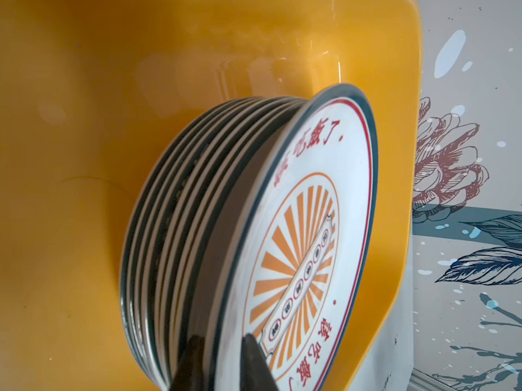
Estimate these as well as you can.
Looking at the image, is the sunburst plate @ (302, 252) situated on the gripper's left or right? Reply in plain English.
Relative to my fingers, the sunburst plate @ (302, 252) is on my right.
